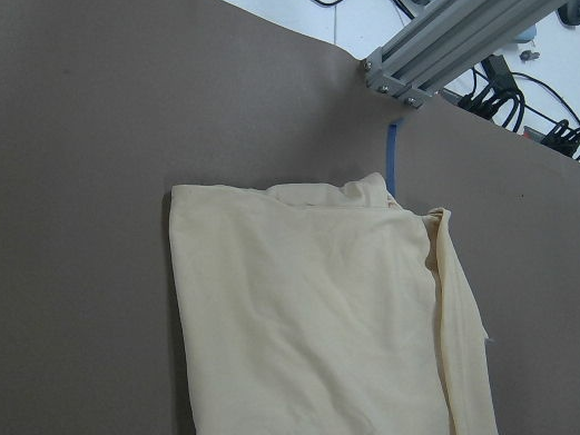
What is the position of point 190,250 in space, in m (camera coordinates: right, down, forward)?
(-0.067, 0.023, 0.348)

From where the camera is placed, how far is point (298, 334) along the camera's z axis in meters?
0.372

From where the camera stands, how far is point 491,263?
1.670ft

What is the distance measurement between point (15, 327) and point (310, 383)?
0.194 metres

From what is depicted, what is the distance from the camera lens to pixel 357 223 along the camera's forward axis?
42.5 centimetres

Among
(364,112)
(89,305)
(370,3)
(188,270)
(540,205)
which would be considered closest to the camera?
(89,305)

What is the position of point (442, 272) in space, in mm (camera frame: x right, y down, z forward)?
(133, 48, 456)

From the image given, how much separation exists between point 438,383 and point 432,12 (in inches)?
11.82

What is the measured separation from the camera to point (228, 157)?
0.390 meters

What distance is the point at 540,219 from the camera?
1.878 feet

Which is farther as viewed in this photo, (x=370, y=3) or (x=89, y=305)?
(x=370, y=3)

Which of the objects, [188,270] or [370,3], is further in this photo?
[370,3]

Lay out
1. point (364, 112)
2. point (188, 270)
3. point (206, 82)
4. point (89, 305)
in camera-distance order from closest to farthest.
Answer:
point (89, 305), point (188, 270), point (206, 82), point (364, 112)

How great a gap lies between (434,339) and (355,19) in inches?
17.46

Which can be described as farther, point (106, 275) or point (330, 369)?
point (330, 369)

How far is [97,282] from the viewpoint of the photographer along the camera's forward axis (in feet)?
1.020

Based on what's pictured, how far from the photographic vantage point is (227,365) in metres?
0.336

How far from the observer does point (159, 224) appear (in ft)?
1.129

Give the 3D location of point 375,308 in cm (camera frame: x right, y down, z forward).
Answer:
(6.8, 7.3, 41.5)

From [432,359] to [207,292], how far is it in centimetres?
20.5

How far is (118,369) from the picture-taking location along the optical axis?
0.301m

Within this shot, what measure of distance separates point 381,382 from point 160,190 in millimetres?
214

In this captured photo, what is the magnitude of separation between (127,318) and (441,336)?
26.5 cm
